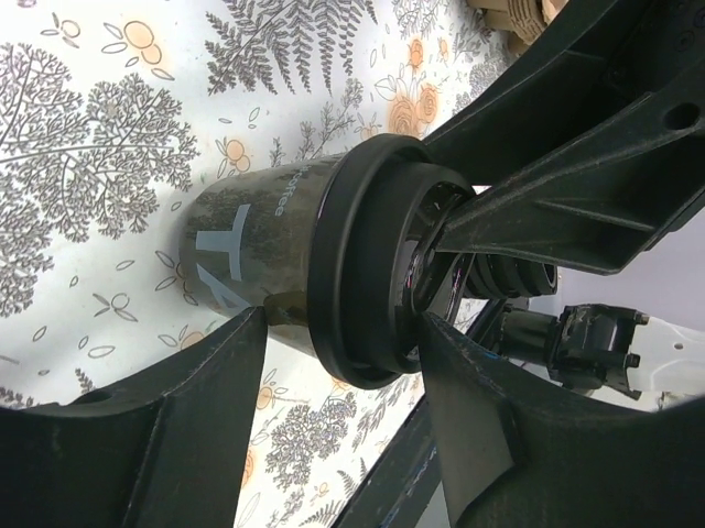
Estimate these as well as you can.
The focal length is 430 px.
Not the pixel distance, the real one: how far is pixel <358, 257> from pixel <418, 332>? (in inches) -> 1.4
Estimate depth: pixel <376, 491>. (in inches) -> 14.2
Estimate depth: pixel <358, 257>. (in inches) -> 4.9
